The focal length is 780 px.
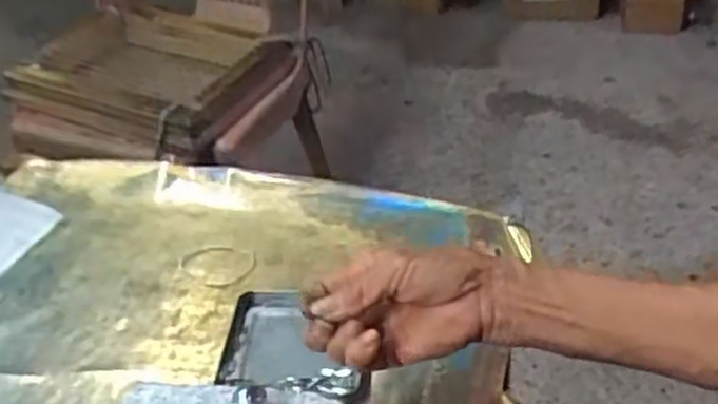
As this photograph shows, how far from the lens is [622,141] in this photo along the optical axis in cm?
174.0

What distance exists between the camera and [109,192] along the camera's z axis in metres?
0.743

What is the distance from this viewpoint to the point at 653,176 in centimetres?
158.7

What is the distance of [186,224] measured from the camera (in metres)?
0.700

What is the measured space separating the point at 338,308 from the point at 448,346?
0.068 m

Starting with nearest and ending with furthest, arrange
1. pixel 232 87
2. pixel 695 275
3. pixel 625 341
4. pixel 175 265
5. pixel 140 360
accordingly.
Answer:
pixel 625 341 → pixel 140 360 → pixel 175 265 → pixel 232 87 → pixel 695 275

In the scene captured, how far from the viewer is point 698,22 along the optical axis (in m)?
2.081

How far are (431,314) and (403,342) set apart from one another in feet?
0.089

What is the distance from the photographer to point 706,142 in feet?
5.393

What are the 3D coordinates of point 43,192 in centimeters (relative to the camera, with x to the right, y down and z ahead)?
(-29.2, -0.5, 77.7)

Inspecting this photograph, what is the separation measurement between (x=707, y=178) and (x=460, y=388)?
1.236 m

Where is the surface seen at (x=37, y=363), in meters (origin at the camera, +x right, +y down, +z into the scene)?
(-0.229, 0.119, 0.580)

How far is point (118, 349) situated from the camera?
578mm

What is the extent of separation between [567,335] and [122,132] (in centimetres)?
96.3

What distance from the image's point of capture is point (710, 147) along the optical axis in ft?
5.347

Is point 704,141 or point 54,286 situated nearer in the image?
point 54,286

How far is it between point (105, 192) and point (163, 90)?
0.719 m

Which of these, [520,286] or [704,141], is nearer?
[520,286]

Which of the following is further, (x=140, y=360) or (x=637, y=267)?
(x=637, y=267)

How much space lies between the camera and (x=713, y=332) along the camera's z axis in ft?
1.286

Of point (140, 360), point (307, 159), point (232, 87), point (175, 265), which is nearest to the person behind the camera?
point (140, 360)

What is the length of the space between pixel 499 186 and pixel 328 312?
1249mm

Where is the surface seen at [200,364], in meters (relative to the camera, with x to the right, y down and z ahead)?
(-0.111, 0.118, 0.564)
